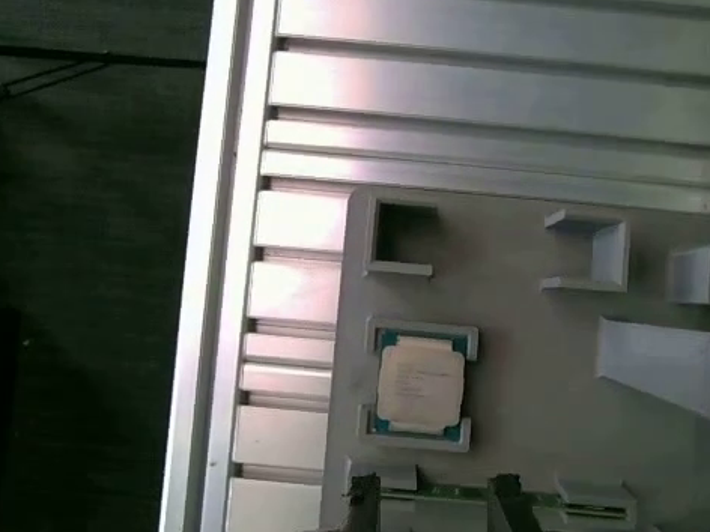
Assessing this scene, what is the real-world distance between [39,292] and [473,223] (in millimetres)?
1132

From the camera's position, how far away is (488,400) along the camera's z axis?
316mm

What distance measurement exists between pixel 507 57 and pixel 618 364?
0.178m

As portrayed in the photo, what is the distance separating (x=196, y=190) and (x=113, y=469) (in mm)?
1023

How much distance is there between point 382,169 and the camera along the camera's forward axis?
1.093 ft

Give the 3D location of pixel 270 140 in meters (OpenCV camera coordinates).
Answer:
(-0.047, -0.070, 0.339)

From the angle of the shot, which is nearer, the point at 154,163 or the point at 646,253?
the point at 646,253

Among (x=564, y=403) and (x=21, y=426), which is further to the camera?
(x=21, y=426)

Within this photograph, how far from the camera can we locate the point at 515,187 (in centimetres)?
32.7

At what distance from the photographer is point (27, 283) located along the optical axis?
4.012ft

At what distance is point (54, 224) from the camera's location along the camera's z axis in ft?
4.029

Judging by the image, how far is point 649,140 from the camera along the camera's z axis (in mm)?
322

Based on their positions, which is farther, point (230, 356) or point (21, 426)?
point (21, 426)

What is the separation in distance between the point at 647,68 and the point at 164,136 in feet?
3.476

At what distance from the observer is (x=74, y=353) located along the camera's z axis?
120.4 cm

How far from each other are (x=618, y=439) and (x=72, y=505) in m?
1.176

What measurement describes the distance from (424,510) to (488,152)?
0.648 ft

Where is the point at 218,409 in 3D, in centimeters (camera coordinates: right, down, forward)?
(-7.4, 7.9, 33.4)

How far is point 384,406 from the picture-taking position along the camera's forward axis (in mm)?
305

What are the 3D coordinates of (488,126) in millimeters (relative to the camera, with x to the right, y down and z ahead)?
(75, -78, 330)

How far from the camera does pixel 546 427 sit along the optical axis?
313 mm
